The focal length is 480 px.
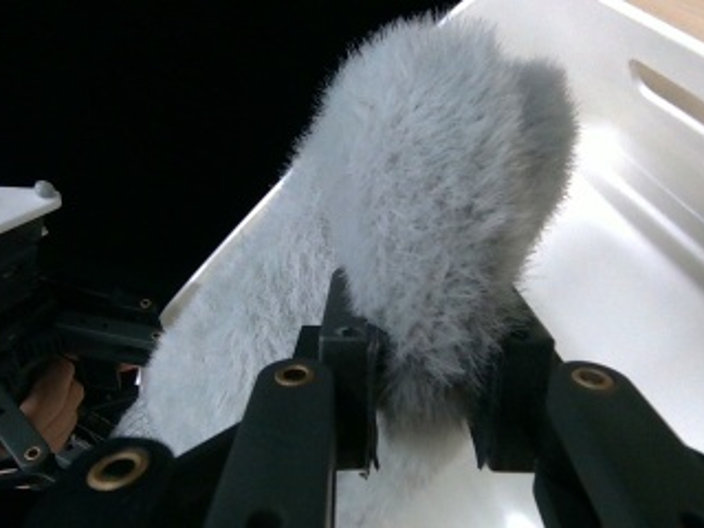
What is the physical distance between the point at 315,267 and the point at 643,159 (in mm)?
184

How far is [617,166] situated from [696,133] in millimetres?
65

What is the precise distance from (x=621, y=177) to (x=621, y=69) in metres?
0.066

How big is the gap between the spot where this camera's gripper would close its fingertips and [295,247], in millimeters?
33

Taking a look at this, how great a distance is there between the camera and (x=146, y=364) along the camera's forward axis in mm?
235

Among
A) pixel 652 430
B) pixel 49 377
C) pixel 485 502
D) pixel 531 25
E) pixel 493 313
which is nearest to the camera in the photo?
pixel 652 430

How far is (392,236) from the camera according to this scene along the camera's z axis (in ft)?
0.279

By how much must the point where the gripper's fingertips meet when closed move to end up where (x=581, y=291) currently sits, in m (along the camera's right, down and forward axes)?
(0.098, 0.005, 0.114)

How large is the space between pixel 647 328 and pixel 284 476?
0.665ft

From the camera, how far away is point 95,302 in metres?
0.238

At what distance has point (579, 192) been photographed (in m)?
0.241

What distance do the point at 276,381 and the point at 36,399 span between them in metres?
0.233

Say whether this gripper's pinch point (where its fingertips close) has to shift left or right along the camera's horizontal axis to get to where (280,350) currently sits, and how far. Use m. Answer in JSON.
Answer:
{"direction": "left", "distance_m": 0.030}

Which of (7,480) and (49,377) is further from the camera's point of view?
(49,377)

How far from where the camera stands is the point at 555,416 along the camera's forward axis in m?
0.065

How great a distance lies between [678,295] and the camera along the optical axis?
199mm

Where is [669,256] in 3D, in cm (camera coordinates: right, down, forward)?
(14.1, -0.3, 20.6)

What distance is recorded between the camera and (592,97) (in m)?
0.218

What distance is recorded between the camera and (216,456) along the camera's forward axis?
0.213 ft

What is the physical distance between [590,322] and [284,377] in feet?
0.625

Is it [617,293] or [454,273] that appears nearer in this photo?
[454,273]

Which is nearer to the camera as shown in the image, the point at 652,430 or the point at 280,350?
the point at 652,430

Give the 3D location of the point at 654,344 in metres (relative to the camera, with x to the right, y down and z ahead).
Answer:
(0.130, 0.034, 0.199)

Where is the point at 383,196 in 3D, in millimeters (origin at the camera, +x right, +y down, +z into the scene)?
(6, -12, 87)

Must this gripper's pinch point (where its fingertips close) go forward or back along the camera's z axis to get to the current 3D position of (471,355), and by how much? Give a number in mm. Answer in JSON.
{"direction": "back", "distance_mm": 32}

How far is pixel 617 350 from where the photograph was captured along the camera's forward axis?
0.683 ft

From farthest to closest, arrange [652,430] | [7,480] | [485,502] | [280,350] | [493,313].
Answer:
[485,502]
[7,480]
[280,350]
[493,313]
[652,430]
